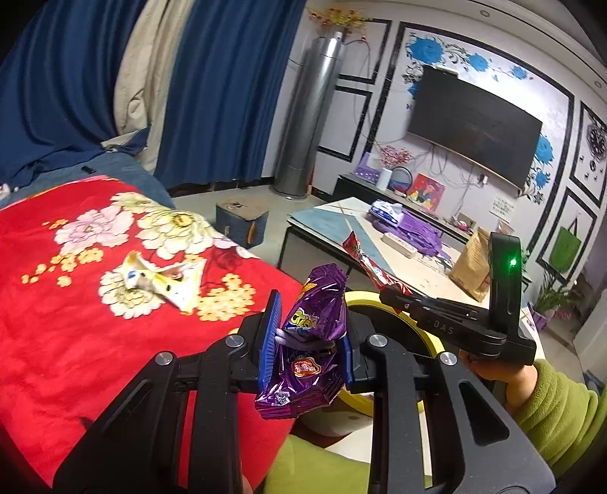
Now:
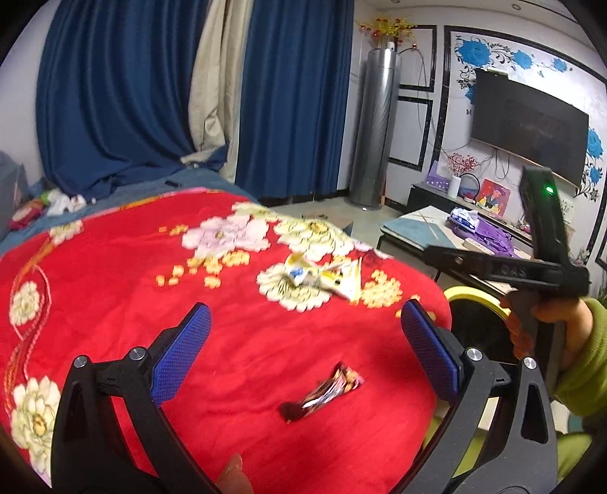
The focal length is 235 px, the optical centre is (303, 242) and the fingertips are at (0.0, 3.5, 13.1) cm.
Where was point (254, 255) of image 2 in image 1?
[109, 252]
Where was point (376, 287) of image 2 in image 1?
[223, 294]
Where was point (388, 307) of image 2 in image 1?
[225, 322]
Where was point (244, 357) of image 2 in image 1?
[66, 363]
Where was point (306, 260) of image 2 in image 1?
[144, 261]
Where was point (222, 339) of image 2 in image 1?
[53, 342]
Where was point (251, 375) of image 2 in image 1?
[68, 382]
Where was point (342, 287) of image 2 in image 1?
[172, 293]
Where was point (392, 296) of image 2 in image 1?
[237, 307]
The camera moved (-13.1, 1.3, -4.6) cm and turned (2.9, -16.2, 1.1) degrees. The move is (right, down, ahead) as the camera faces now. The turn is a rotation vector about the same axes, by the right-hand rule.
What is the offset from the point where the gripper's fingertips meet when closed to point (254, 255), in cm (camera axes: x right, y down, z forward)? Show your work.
In image 1: (109, 252)
Lens distortion: too large to triangulate
Depth by eye ≈ 37.9 cm
Right of the camera ≈ -8.0 cm
Down from the camera ≈ 2.3 cm
From the fingertips = (right, down, depth) - fingertips = (-8.0, 2.3, 37.9) - (0.0, 3.5, 13.1) = (-8.0, -1.2, 24.8) cm
If I closed now, would that point be between the fingertips? no
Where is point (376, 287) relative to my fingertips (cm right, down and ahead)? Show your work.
In image 1: (223, 294)
Lens distortion: too large to triangulate
Depth by eye ≈ 34.4 cm
Right of the camera ≈ 11.3 cm
Down from the camera ≈ 7.0 cm
From the fingertips = (right, down, depth) - fingertips = (11.3, 7.0, 34.4) - (0.0, 3.5, 13.1) = (11.3, 3.5, 21.3) cm
If I closed now, would that point be between the fingertips? no
